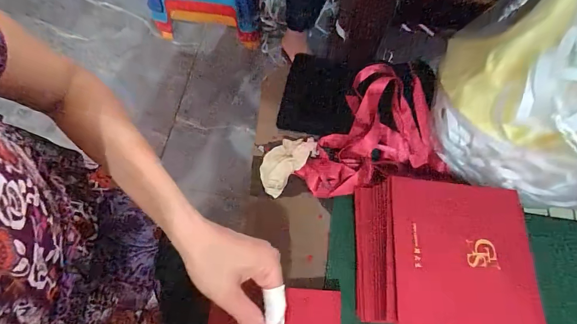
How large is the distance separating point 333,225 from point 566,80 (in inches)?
10.25

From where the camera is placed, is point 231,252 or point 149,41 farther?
point 149,41

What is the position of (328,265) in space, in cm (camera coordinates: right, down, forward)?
(4.6, 11.9, 37.7)

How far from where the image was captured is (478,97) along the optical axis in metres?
0.329

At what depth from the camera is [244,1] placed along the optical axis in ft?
3.199

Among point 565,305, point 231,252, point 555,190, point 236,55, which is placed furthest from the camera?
point 236,55

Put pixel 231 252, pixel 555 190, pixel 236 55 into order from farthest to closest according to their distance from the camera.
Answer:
pixel 236 55, pixel 555 190, pixel 231 252

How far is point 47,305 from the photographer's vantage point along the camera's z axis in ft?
0.899

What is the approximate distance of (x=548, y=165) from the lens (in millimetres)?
315

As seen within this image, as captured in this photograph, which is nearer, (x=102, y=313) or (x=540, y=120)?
(x=540, y=120)

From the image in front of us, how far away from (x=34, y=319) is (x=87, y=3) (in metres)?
1.258

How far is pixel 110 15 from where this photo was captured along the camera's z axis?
3.846ft

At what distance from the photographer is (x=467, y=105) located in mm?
340

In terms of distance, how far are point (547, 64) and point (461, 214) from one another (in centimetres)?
15.5

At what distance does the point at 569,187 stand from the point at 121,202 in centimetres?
51.0

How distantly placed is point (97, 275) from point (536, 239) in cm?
53.2

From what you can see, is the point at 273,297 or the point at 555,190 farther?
the point at 555,190

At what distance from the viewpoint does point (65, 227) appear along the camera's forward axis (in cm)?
30.1

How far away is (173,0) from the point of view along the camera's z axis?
97.7cm

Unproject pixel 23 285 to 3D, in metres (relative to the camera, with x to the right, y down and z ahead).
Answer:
(-0.193, 0.090, 0.238)

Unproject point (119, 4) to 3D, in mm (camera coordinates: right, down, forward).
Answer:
(-592, -550, 1141)

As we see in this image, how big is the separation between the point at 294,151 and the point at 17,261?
0.287 metres

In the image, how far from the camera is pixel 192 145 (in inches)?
39.29
